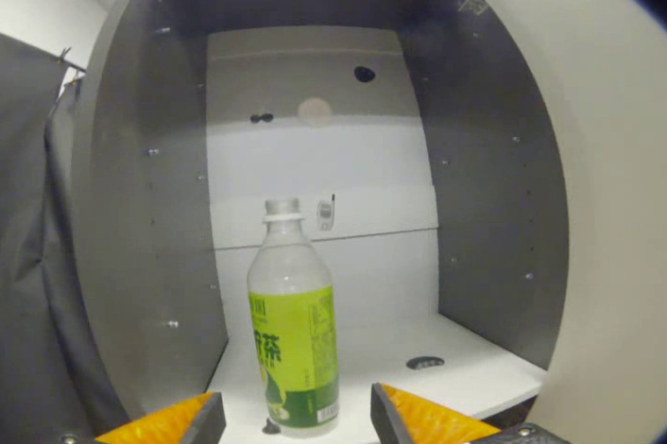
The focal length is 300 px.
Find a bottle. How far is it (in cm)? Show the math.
Position in the image: (289, 283)
Edge pixels: (252, 322), (333, 312)
Apparent span = √((333 − 252)² + (322 − 312)²) = 82 px
Actual span ≈ 6.0 cm
Distance from the camera = focal length × actual span / apparent span = 300 × 6.0 / 82 = 22.0 cm
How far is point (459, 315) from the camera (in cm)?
41.0
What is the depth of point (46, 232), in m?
0.75
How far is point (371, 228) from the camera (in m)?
0.48
